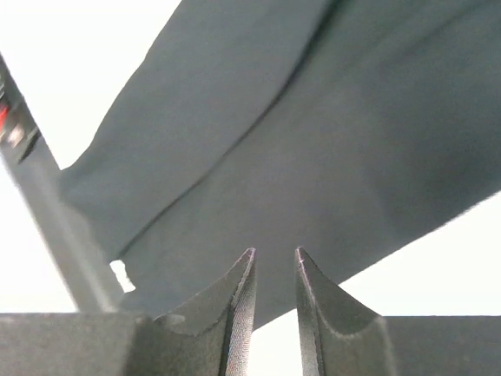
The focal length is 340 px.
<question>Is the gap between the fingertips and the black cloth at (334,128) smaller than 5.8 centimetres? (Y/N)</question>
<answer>N.</answer>
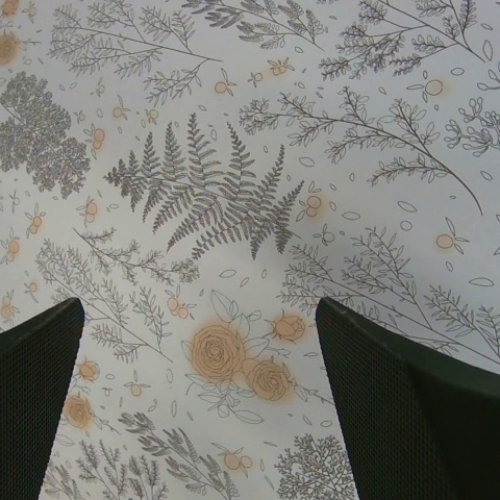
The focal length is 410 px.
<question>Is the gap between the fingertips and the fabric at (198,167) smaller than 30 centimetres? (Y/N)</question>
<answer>Y.</answer>
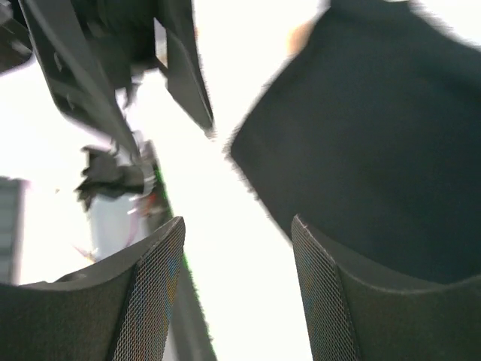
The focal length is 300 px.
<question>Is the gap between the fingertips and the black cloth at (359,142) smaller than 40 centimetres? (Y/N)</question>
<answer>Y.</answer>
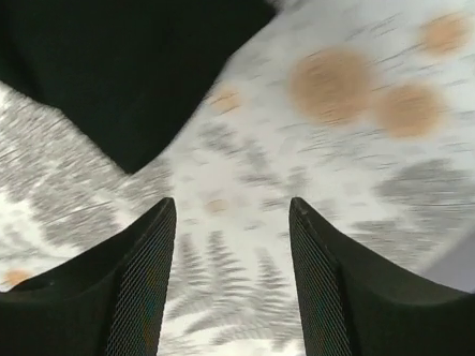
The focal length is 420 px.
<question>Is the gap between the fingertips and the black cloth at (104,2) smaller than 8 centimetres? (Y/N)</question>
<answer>N.</answer>
